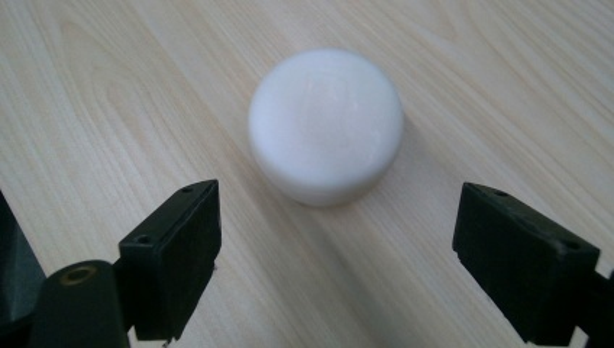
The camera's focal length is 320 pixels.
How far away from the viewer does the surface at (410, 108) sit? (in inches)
6.5
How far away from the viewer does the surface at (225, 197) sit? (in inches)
6.1
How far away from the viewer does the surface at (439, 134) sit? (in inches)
6.3
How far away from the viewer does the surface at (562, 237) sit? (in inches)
2.5
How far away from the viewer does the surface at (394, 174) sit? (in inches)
6.2
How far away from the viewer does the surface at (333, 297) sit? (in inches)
5.6
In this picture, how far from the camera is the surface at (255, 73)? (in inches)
6.7
